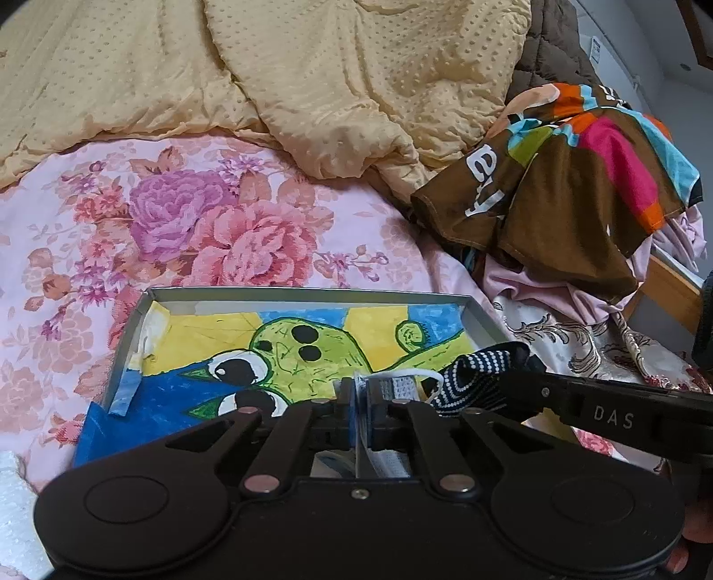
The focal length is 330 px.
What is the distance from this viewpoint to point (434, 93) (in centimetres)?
47.6

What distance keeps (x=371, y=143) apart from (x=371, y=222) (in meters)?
0.110

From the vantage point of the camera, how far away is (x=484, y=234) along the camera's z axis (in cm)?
42.8

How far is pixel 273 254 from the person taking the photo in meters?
0.361

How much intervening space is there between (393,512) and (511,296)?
16.16 inches

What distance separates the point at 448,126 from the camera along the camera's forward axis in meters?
0.445

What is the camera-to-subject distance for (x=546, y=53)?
0.416 metres

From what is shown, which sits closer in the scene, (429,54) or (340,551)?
(340,551)

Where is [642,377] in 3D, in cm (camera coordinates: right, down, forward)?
(32.0, 7.9, 27.1)

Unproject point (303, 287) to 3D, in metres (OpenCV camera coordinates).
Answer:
(-0.063, -0.023, 0.363)

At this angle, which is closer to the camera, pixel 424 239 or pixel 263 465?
pixel 263 465

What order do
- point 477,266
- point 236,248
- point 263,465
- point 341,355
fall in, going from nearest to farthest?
point 263,465 < point 341,355 < point 236,248 < point 477,266

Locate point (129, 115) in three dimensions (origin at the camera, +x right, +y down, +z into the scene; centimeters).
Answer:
(-29.8, -24.8, 29.7)

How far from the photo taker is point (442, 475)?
0.062m

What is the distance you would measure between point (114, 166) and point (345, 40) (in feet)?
1.704

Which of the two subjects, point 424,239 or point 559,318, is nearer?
point 559,318

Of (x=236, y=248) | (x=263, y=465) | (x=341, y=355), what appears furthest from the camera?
(x=236, y=248)

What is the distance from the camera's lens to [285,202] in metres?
0.392

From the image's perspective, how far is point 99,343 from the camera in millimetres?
211

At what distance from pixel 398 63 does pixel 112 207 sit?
555mm

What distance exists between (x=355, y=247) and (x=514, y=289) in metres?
0.210

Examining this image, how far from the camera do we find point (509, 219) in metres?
0.389

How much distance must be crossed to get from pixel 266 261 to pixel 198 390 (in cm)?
16.7
